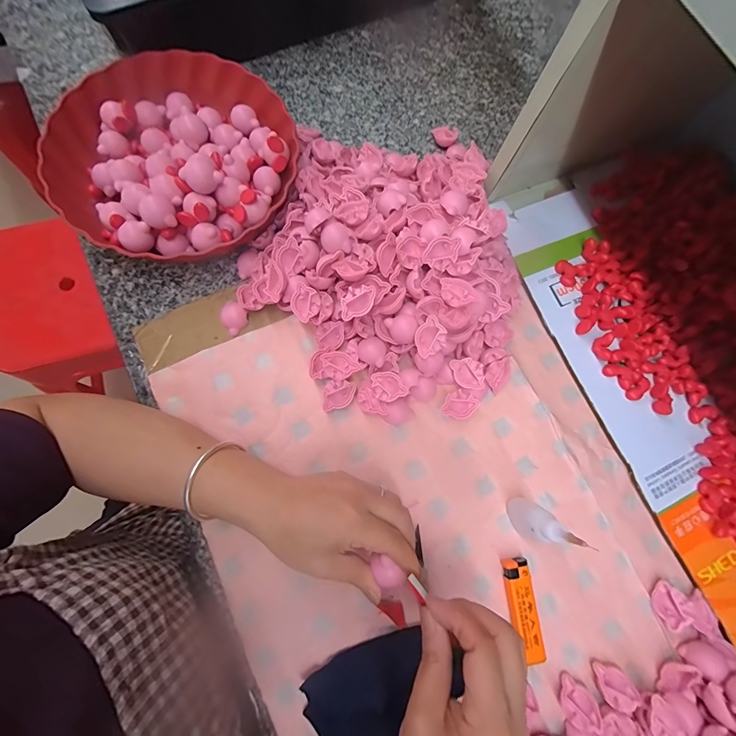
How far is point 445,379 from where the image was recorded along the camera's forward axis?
0.348 meters

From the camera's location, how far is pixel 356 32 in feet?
1.466

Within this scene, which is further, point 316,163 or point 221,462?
point 316,163

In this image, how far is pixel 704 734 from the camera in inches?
10.47

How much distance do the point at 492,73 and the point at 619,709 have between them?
0.690 m

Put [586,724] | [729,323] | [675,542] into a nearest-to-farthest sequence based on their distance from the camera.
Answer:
[586,724], [675,542], [729,323]

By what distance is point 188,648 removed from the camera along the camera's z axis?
23.7cm

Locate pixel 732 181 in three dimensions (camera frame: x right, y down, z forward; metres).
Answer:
(0.418, -0.213, 0.392)

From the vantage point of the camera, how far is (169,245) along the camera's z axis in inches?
13.27

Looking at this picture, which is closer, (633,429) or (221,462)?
(221,462)

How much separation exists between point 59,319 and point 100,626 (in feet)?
2.002

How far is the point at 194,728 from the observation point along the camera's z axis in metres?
0.206

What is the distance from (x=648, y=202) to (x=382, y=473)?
1.422 feet

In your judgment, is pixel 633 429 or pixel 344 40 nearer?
pixel 633 429

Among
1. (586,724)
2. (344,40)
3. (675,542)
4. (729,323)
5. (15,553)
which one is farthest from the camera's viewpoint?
(344,40)

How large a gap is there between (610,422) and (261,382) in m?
0.351

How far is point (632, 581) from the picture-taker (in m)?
0.321

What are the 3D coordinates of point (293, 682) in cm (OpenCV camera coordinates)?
(-6.2, 26.4, 28.7)

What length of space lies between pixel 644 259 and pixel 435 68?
0.354 metres

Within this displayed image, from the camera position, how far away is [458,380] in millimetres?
334

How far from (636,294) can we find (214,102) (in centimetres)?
52.0

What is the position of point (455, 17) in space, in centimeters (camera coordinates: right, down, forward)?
(11.9, -47.5, 46.3)

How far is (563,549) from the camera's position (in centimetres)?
32.2
